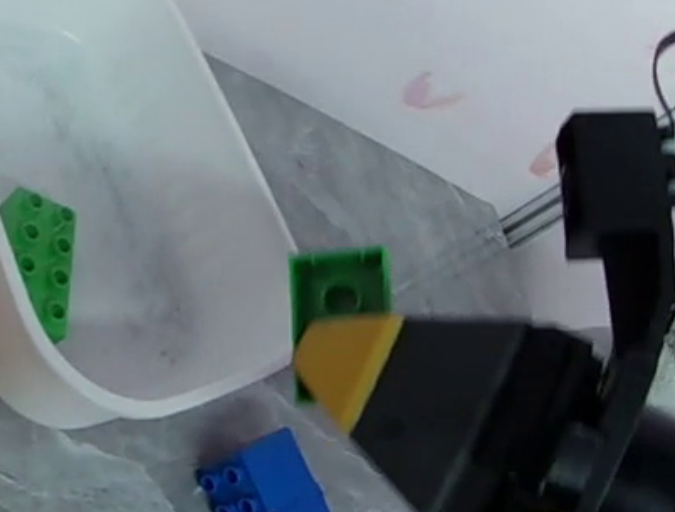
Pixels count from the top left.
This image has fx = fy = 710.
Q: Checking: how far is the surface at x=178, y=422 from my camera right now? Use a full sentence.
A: From the viewpoint of this photo, the surface at x=178, y=422 is 32.5 centimeters away.
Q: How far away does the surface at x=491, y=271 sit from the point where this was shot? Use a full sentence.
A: The distance between the lens and the surface at x=491, y=271 is 73.4 centimeters.
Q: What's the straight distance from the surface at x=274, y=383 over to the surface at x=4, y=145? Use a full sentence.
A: In the real scene, the surface at x=274, y=383 and the surface at x=4, y=145 are separated by 19.4 centimeters, point to point.
